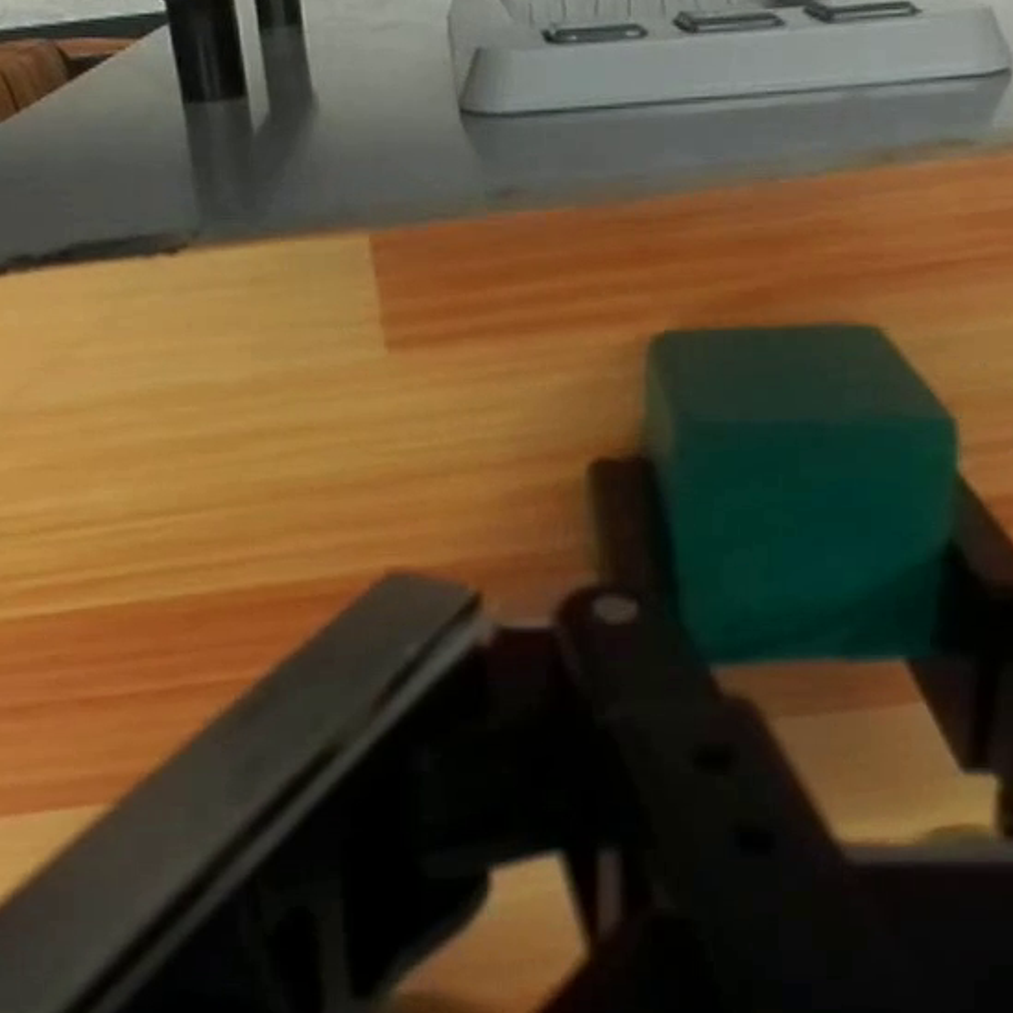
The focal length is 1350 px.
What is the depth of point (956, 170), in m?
0.164
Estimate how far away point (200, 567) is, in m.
0.178
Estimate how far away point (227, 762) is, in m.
0.102
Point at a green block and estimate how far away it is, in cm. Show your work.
Location: (814, 524)
Edge pixels: (660, 499), (960, 488)
Span in the image = √((960 - 660)² + (499 - 488)²) = 300 px
Actual span ≈ 3.2 cm
Distance = focal length · actual span / span in the image = 1350 · 3.2 / 300 = 14.4 cm
